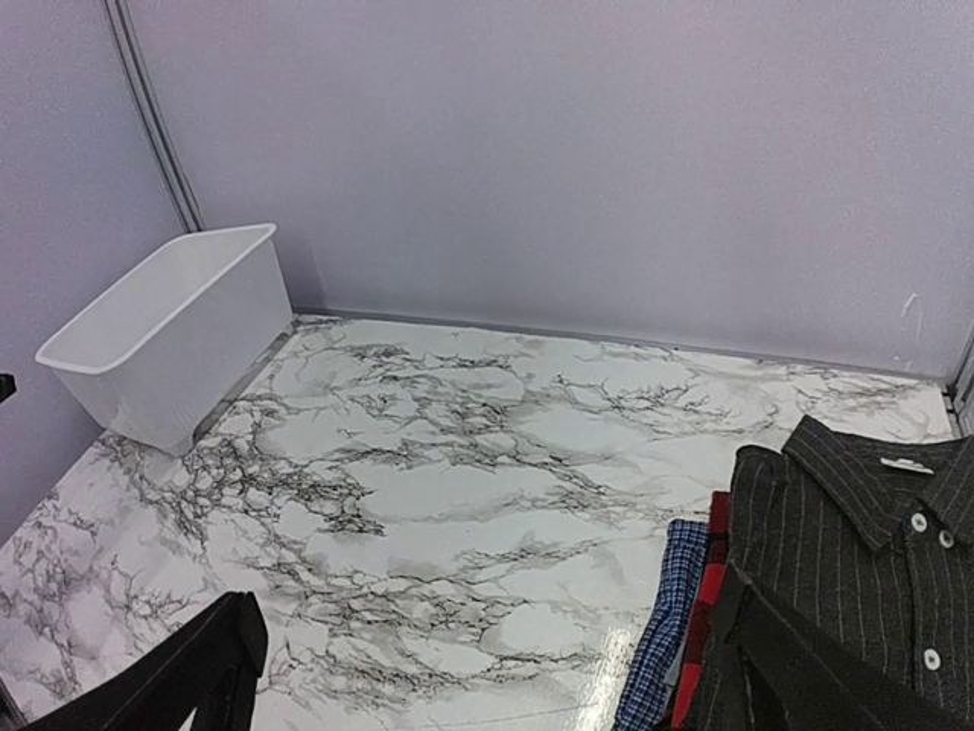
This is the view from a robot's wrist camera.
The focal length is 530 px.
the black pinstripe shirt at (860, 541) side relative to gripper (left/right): Right.
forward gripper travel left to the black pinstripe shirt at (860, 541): 9 centimeters.
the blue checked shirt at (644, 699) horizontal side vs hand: Right.
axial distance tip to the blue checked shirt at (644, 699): 10 centimeters.
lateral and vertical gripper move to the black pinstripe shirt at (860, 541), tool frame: Right by 21 centimeters, down by 10 centimeters.
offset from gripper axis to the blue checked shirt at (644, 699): Right by 11 centimeters, down by 24 centimeters.
